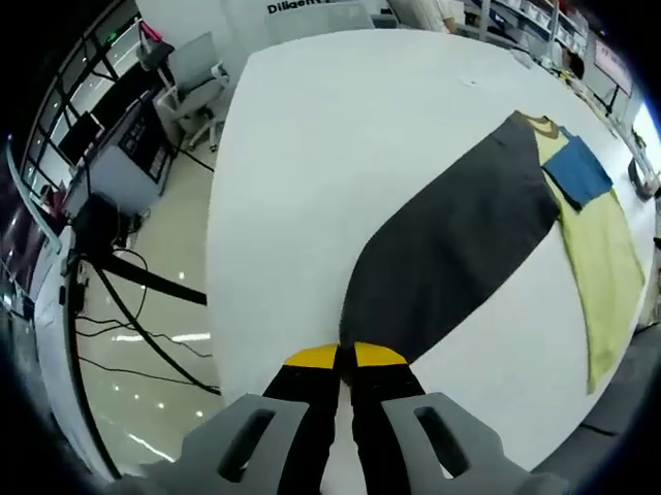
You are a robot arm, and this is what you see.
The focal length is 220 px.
> depth of the spot at pixel (x=167, y=236)
A. 118 cm B. 171 cm
A.
> depth of the dark sleeve at pixel (x=454, y=248)
A. 8 cm B. 16 cm
B.
> depth of the spot at pixel (x=337, y=425)
A. 5 cm B. 13 cm C. 8 cm
B.
